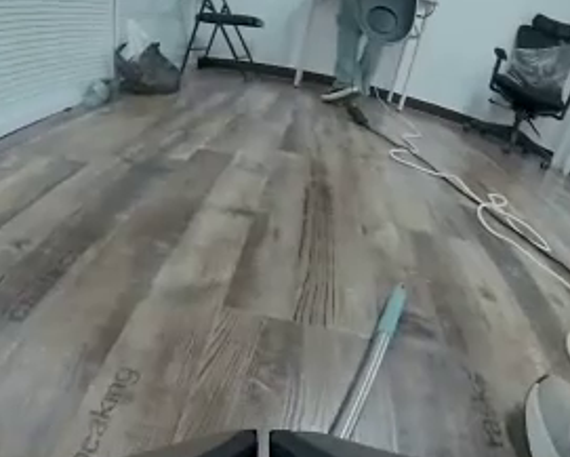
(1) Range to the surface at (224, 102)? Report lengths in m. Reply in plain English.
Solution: 1.315 m or so.
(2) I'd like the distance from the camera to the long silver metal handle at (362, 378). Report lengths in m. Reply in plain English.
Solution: Roughly 0.304 m from the viewpoint.
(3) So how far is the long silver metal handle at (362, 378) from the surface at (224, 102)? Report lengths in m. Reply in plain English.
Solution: It's about 1.271 m.
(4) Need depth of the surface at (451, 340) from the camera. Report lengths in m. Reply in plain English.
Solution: The camera is 0.374 m from the surface at (451, 340).
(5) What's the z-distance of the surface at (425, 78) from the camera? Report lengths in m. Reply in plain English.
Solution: It's 2.388 m away.
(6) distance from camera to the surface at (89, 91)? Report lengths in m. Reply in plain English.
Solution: I'd say 1.051 m.
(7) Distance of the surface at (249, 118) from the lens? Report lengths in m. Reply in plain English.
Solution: It's about 1.118 m away.
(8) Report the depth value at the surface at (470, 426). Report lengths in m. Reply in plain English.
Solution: Roughly 0.269 m from the viewpoint.
